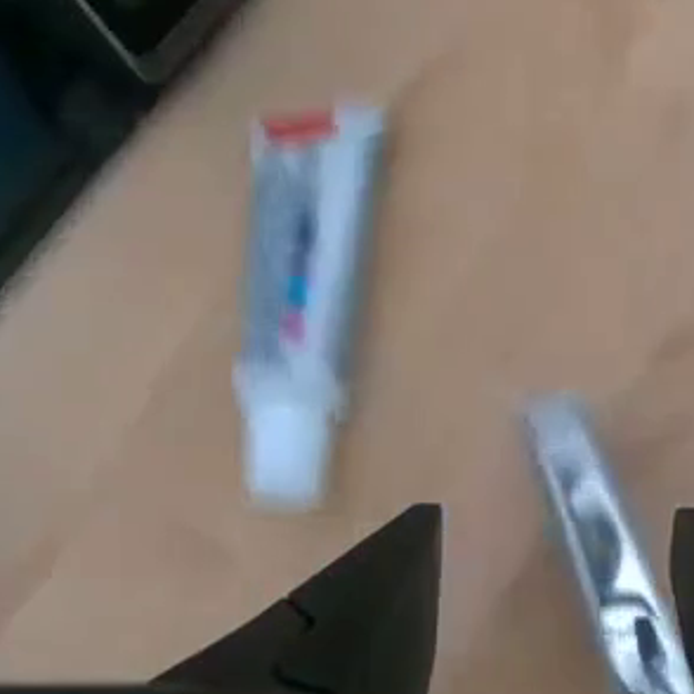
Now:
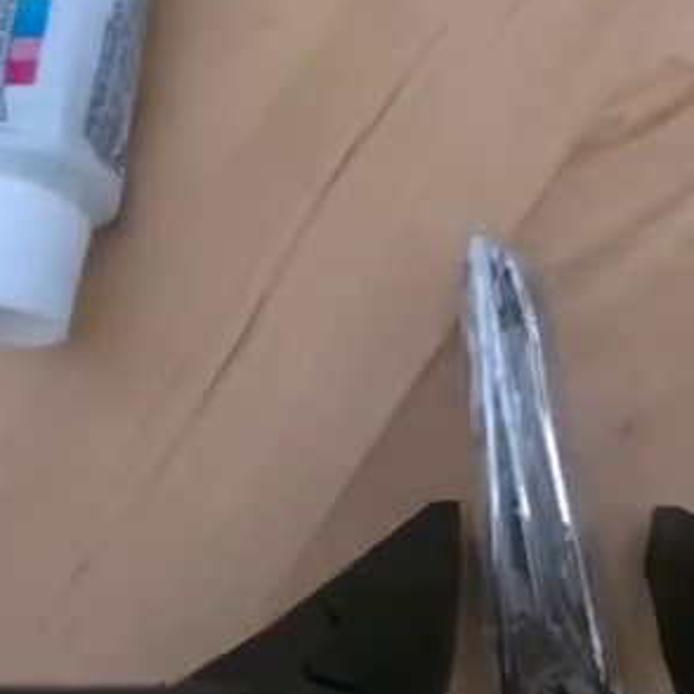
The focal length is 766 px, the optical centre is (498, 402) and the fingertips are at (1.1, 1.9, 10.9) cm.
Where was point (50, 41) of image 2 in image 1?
[310, 310]
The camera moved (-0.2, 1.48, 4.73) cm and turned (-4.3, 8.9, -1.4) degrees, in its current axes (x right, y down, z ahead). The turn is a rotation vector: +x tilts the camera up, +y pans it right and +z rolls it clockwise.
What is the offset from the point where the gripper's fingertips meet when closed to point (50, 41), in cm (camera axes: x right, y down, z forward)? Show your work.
Match in image 1: (310, 310)
Lens distortion: small
With the camera's turn undone = (310, 310) rotated by (4.3, -8.9, 1.4) degrees = (178, 238)
Shift in y = 238 − 41 = 197 px
Pixels from centre = 238 − 402 = -164 px
Depth = (focal length × move down − pixels from centre × move ahead) ÷ shift = (766 × 1.48 − (-164) × 4.73) ÷ 197 = (1133.68 − (-775.72)) ÷ 197 = 1909.4 ÷ 197 = 9.7 cm
Right of the camera = (x − centre x) × depth ÷ focal length = (50 − 498) × 9.7 ÷ 766 = -5.7 cm
Down from the camera = (y − centre y) × depth ÷ focal length = (41 − 402) × 9.7 ÷ 766 = -4.6 cm
From the fingertips = (right, down, depth) − fingertips = (-5.7, -4.6, 9.7) − (1.1, 1.9, 10.9) = (-6.8, -6.5, -1.2) cm
Would the fingertips close on that exact spot? no
